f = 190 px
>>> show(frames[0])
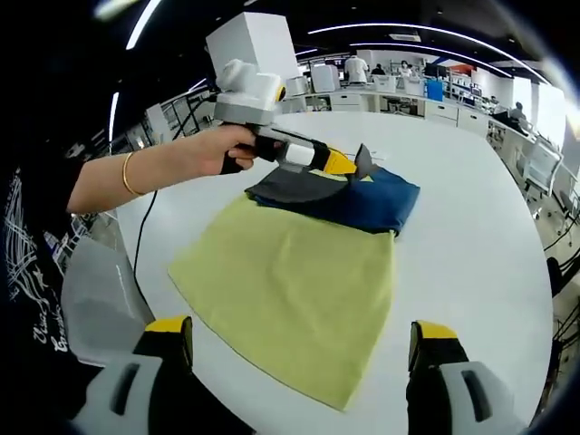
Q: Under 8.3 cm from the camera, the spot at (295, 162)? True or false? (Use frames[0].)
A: False.
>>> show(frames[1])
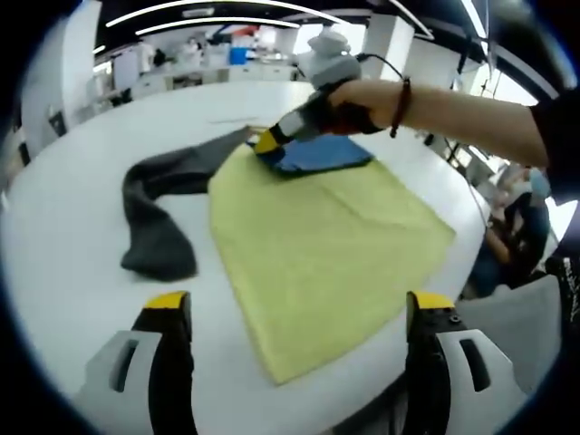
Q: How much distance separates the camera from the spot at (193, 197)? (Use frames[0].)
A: 49.5 cm.
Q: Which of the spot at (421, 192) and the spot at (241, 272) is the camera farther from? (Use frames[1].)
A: The spot at (421, 192).
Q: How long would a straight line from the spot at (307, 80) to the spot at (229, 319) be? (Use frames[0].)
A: 281.2 cm.
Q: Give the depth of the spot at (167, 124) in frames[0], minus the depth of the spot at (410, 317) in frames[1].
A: 428.3 cm.
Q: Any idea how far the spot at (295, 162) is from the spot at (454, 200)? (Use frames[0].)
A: 31.9 cm.
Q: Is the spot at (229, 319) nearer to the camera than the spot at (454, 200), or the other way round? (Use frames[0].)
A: The spot at (229, 319).
